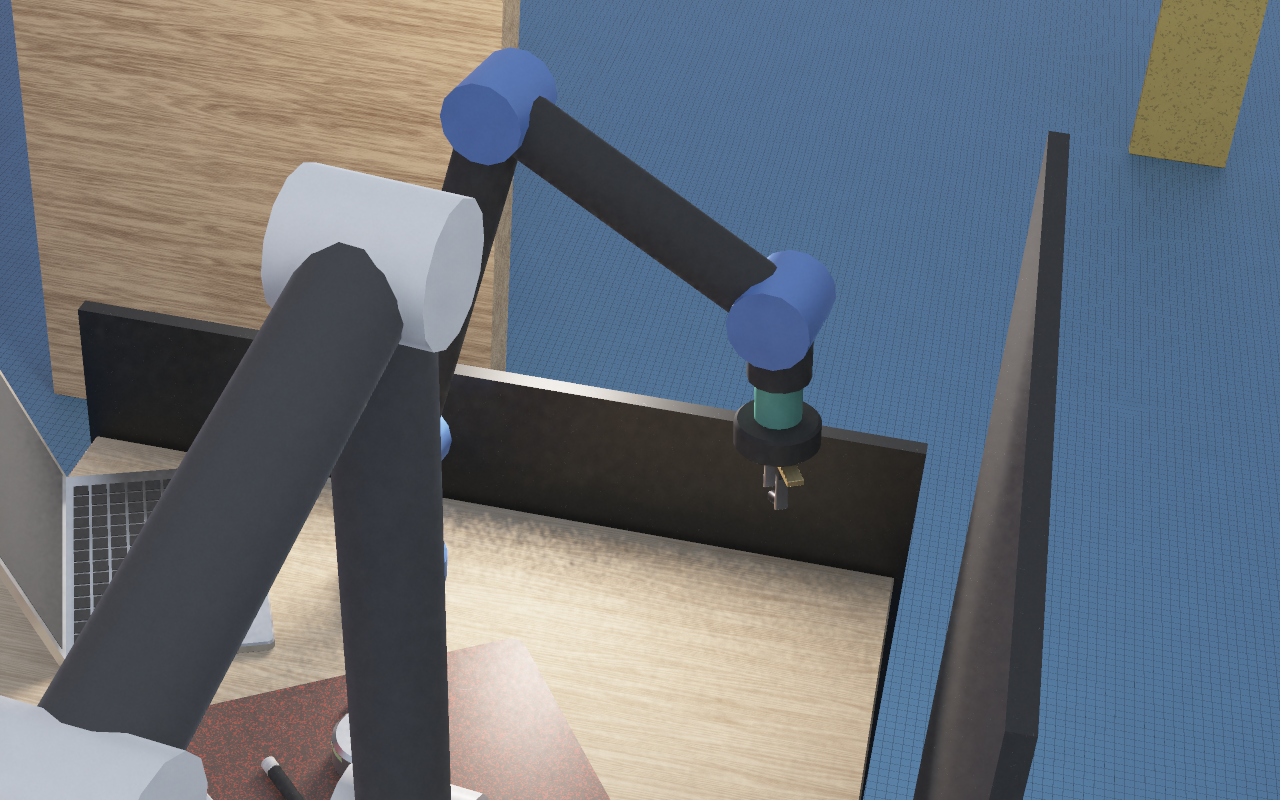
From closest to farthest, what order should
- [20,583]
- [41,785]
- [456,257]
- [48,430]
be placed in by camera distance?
[41,785]
[456,257]
[20,583]
[48,430]

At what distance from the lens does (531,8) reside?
210.61 inches

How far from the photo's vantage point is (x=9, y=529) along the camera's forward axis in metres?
1.99

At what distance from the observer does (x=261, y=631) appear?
6.787ft

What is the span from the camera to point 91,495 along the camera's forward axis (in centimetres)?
223.1

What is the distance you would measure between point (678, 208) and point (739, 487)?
1.603 ft

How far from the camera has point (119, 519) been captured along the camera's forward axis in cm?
219.8

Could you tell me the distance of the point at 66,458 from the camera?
362.5 cm

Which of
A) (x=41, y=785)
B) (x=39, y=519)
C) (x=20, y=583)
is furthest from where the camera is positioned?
(x=39, y=519)

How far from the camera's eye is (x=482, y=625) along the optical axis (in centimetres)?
211.8

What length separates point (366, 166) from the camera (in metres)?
3.38

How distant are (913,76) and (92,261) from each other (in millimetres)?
2346

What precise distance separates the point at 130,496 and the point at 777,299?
834 millimetres

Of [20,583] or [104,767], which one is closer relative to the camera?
[104,767]

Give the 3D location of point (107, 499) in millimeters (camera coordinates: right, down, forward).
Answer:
(-576, 108, 2227)

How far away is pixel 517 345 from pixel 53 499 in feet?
6.24

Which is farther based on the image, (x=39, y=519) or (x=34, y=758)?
(x=39, y=519)

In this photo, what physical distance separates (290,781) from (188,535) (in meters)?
0.83

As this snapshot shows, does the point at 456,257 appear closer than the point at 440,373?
Yes

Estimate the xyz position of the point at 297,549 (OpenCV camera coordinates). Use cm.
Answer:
(-36.6, 16.0, 219.8)

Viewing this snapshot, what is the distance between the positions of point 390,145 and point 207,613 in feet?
7.61

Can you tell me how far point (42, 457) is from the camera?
2.19m

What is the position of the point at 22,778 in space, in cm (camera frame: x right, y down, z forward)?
(-30.1, 18.5, 100.4)
